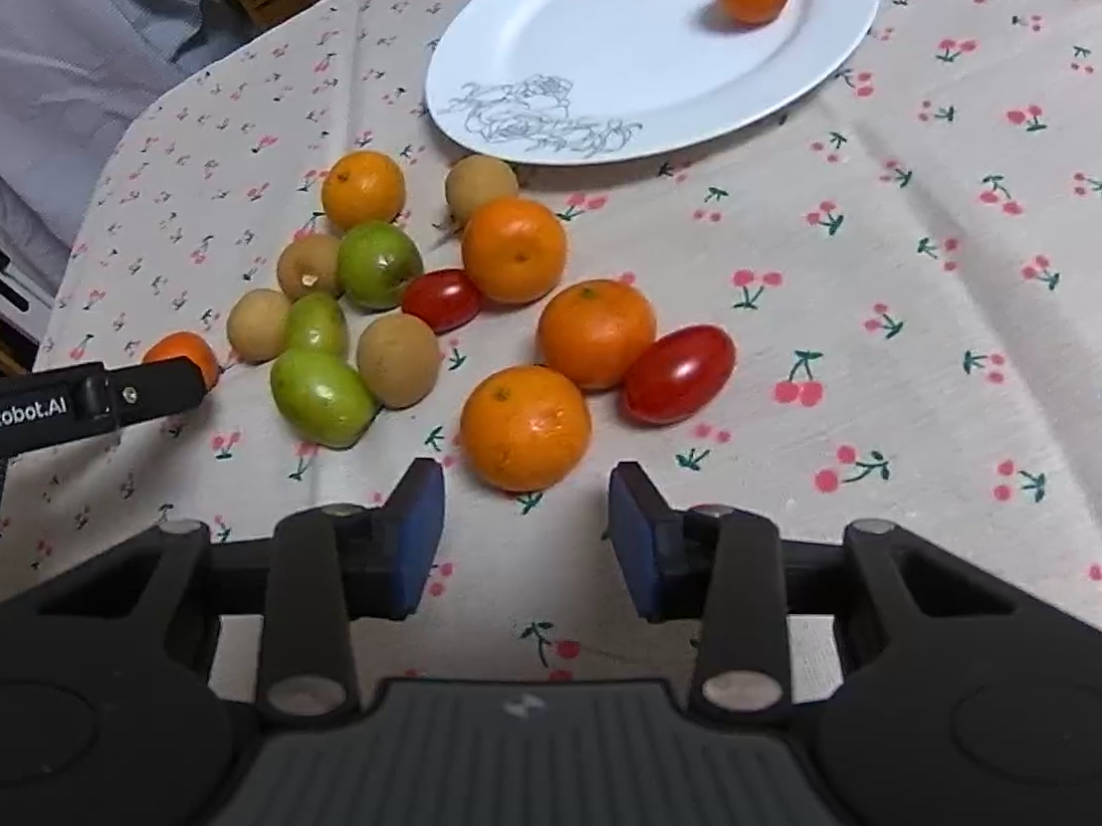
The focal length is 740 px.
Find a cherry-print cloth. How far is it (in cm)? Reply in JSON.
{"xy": [1016, 278], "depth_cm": 16.9}
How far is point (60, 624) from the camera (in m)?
0.059
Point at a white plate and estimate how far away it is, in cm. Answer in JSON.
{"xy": [595, 54], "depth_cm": 30.7}
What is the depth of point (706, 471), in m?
0.178
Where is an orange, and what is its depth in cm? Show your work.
Position in the image: (524, 422)
Edge pixels: (466, 458), (584, 399)
Apparent size = sqrt((584 - 466)**2 + (458 - 399)**2) = 132 px
Actual size ~ 3.4 cm
Distance from the camera = focal length * actual size / apparent size = 740 * 3.4 / 132 = 19.1 cm
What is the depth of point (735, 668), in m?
0.061
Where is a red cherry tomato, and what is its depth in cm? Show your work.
Position in the image: (684, 368)
Edge pixels: (630, 418), (726, 333)
Apparent size = sqrt((726 - 630)**2 + (418 - 333)**2) = 128 px
Actual size ~ 3.3 cm
Distance from the camera = focal length * actual size / apparent size = 740 * 3.3 / 128 = 19.1 cm
